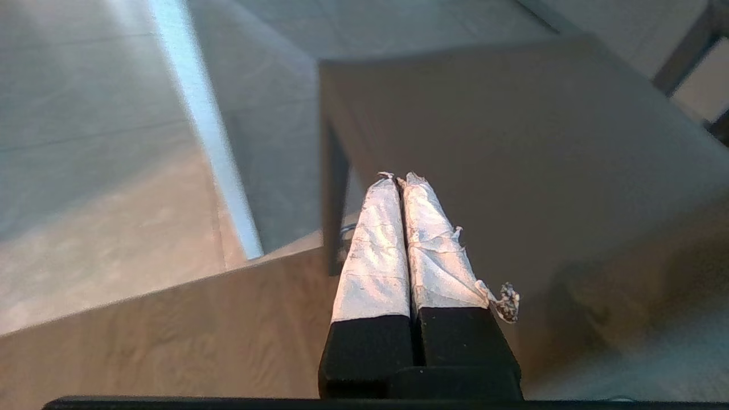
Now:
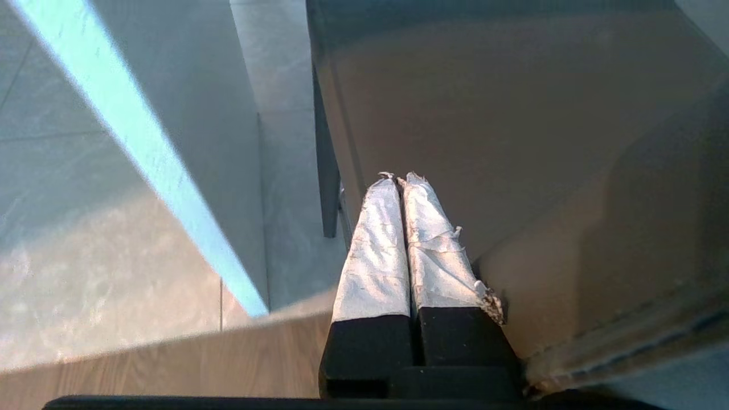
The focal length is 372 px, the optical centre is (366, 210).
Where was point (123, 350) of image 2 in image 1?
[142, 295]
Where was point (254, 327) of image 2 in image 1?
[251, 266]
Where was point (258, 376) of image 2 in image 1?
[260, 302]
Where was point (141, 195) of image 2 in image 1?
[139, 180]
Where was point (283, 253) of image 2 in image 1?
[269, 212]
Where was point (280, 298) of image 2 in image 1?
[270, 244]
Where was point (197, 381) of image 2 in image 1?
[208, 312]
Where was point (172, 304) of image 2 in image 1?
[178, 258]
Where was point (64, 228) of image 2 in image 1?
[74, 211]
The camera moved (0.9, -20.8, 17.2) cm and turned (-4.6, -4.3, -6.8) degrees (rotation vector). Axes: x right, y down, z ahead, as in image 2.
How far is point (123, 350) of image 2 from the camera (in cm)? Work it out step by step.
Match in image 1: (142, 295)
Lens distortion: small
With the camera's turn undone = (142, 295) rotated by (4.6, 4.3, 6.8) degrees = (175, 237)
Disparity in y = 237 - 350 = -113 px
Pixels from centre = 237 - 210 = 27 px
Depth = (focal length · move down - pixels from centre · move ahead) / disparity = (372 · (-20.8) - 27 · 17.2) / (-113) = (-7737.6 - 464.4) / (-113) = -8202 / (-113) = 72.6 cm
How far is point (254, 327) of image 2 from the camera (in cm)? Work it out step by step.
Match in image 1: (251, 266)
Lens distortion: small
With the camera's turn undone = (251, 266) rotated by (4.6, 4.3, 6.8) degrees = (278, 223)
Disparity in y = 223 - 327 = -104 px
Pixels from centre = 223 - 210 = 13 px
Depth = (focal length · move down - pixels from centre · move ahead) / disparity = (372 · (-20.8) - 13 · 17.2) / (-104) = (-7737.6 - 223.6) / (-104) = -7961.2 / (-104) = 76.5 cm
